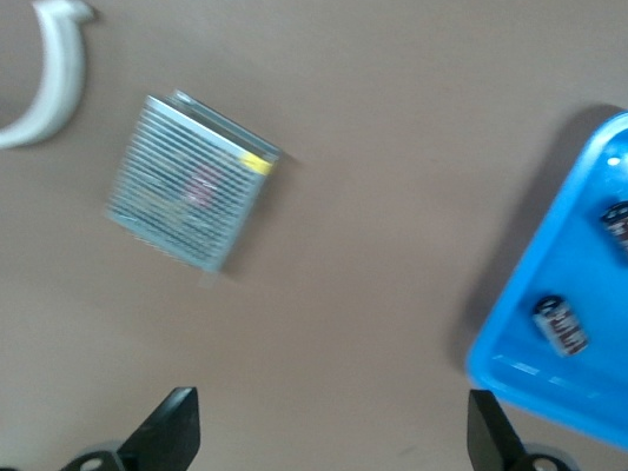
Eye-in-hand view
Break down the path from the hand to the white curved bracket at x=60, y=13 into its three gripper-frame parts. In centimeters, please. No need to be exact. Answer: Left 22 cm, up 22 cm and forward 20 cm.
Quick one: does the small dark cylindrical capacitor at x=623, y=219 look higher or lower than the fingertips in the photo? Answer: Higher.
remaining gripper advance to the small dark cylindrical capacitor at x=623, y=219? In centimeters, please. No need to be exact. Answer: 19 cm.
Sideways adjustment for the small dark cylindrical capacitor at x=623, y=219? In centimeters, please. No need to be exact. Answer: Right 21 cm.
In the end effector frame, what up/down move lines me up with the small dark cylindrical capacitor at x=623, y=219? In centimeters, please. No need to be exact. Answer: Up 6 cm.
